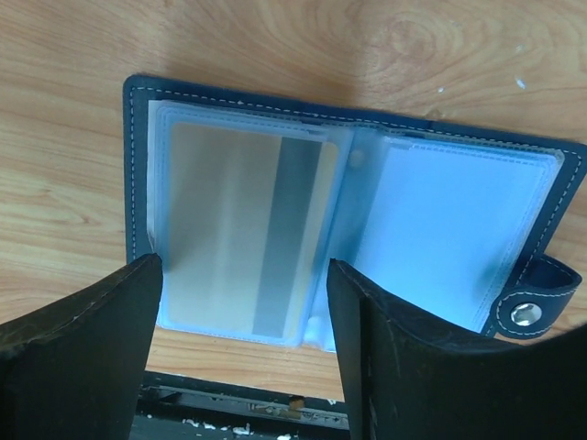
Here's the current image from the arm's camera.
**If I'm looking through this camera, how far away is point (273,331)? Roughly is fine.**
approx. 16cm

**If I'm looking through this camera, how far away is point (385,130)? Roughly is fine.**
approx. 13cm

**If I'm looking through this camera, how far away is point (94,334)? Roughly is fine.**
approx. 9cm

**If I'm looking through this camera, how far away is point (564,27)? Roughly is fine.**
approx. 12cm

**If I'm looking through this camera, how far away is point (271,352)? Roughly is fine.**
approx. 18cm

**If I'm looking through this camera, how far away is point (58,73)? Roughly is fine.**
approx. 12cm

